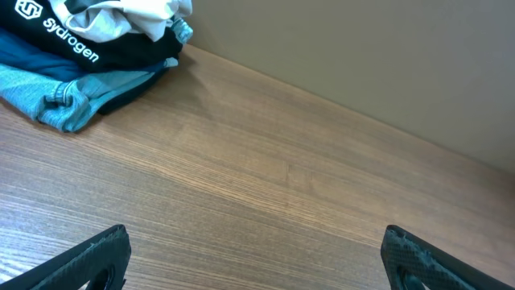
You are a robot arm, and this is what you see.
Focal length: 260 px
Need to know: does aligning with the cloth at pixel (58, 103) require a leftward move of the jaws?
Yes
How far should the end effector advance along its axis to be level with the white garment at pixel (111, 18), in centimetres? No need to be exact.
25 cm
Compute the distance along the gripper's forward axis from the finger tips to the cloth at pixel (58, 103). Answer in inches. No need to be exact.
8 in
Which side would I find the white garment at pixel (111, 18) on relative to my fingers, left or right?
Left
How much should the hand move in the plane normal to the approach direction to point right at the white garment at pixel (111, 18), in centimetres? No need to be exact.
16 cm to the left / 7 cm up
